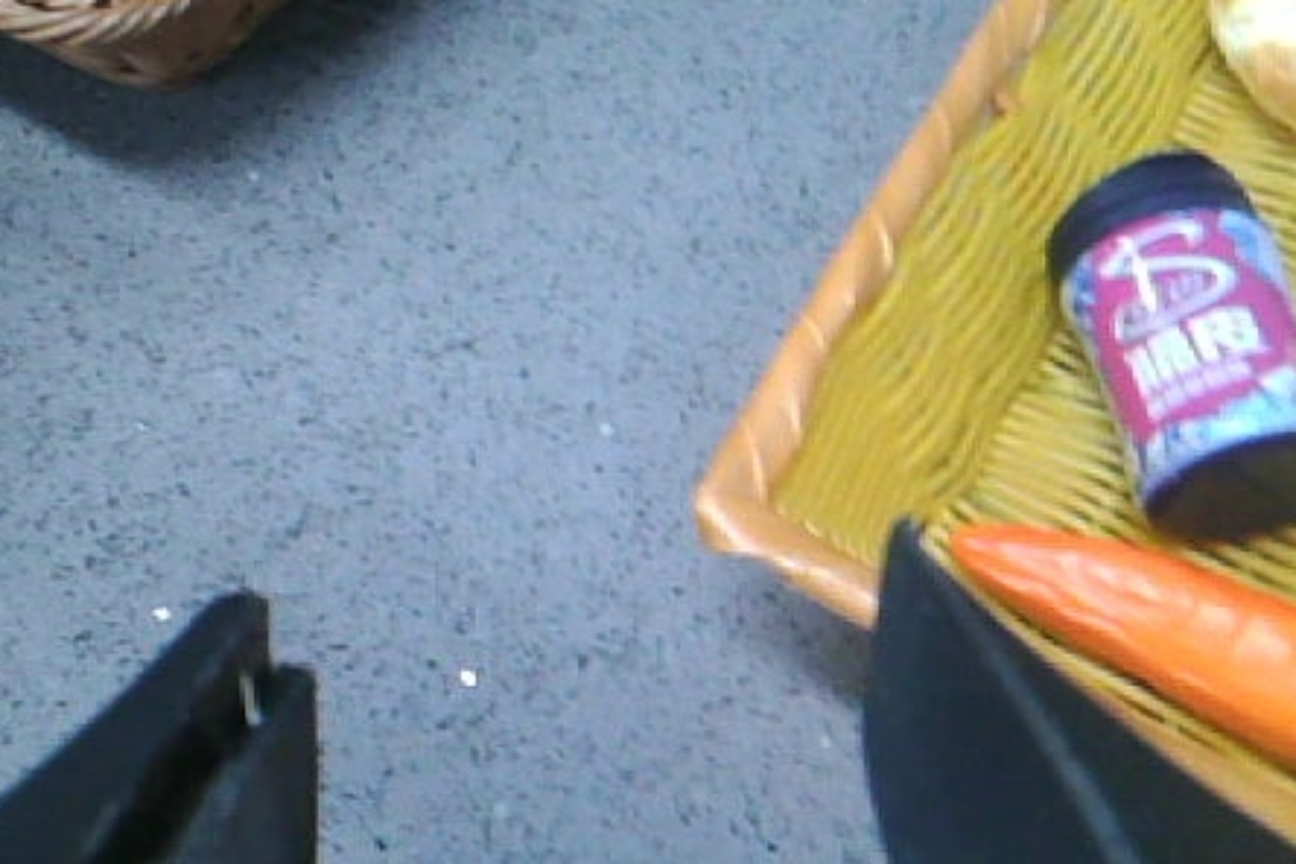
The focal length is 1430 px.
Operator: Let me know the length of the small dark can at (1242, 436). Measure in centimeters. Answer in JSON.
Robot: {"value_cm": 8.5}
Operator: In the actual world, the pink label at (1195, 328) is how far from the small dark can at (1242, 436)? Measure in centimeters. Answer in JSON.
Robot: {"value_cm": 2.8}
Operator: Estimate the camera's range to the pink label at (1195, 328). Measure in centimeters. Answer in JSON.
Robot: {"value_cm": 31.0}
